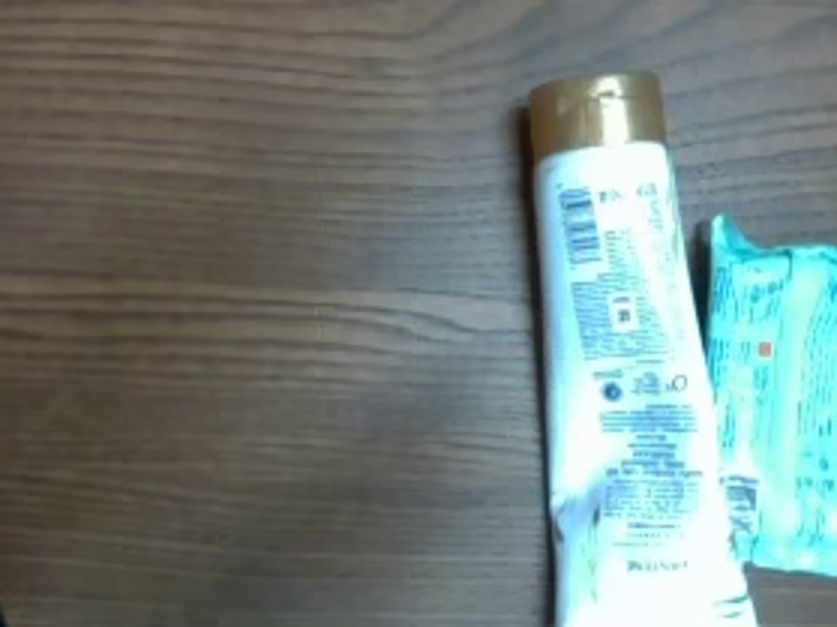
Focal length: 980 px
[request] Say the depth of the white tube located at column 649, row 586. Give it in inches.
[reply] 13.4 in
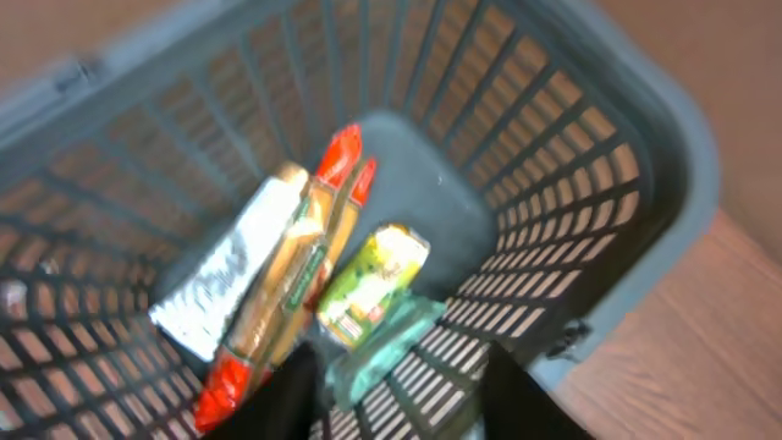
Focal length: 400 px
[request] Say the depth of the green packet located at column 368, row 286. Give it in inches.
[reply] 16.0 in
